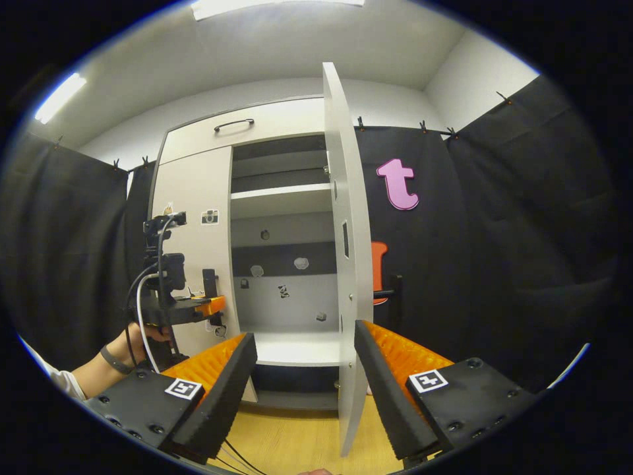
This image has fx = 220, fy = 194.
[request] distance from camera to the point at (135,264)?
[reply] It's 793 millimeters away.
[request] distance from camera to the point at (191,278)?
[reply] It's 444 millimeters away.
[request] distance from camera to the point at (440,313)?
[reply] It's 820 millimeters away.
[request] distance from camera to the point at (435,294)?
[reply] It's 837 millimeters away.
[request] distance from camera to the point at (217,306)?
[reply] It's 377 millimeters away.
